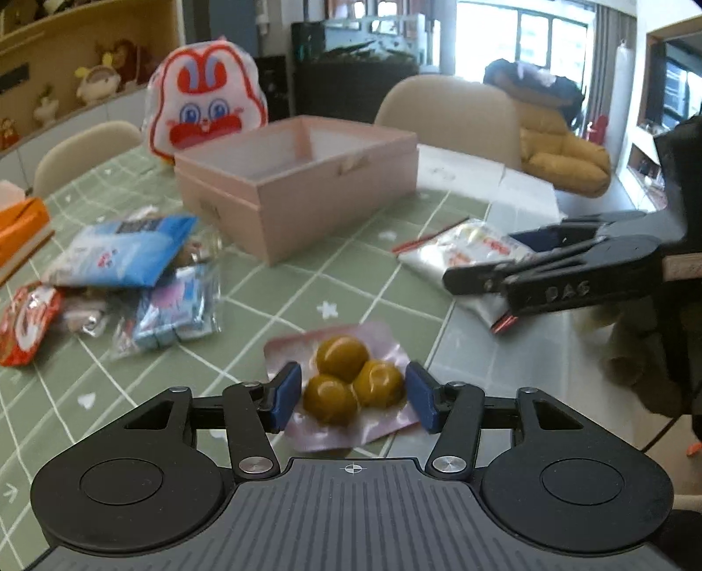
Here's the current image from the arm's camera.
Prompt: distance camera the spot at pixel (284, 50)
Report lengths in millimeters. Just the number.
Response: 1899

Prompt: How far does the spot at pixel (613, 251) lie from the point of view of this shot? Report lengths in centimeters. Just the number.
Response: 12.4

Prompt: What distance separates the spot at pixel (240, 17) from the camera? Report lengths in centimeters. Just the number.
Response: 193.3

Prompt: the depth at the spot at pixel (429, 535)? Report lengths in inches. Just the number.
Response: 1.6

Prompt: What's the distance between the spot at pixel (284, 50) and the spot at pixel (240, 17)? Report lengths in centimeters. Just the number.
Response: 71.3

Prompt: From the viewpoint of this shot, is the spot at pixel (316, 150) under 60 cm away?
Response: yes

